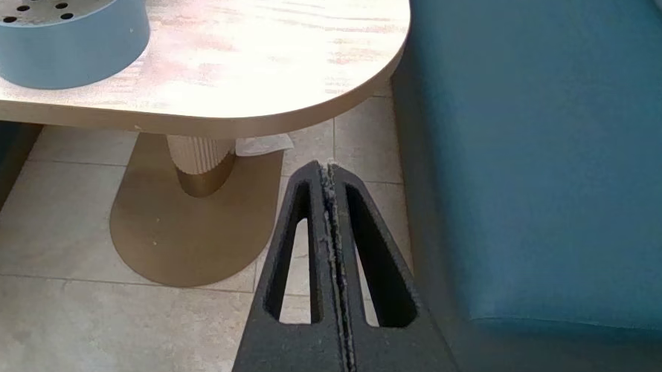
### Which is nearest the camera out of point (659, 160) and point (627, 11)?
point (659, 160)

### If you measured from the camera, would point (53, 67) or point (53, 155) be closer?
point (53, 67)

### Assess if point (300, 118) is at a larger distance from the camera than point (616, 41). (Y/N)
N

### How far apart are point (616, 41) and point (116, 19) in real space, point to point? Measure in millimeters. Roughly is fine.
928

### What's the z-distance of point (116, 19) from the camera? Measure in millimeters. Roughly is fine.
306

